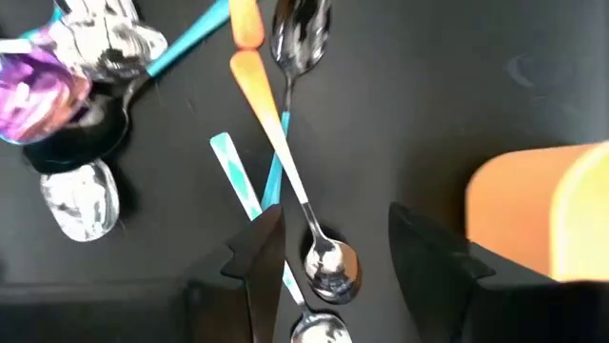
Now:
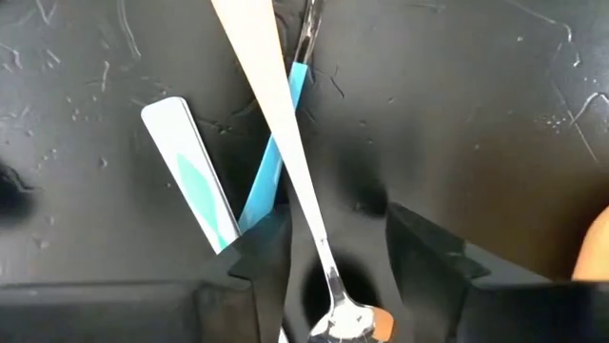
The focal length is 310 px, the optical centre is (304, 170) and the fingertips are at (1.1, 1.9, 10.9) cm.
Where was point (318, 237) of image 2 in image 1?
[303, 203]
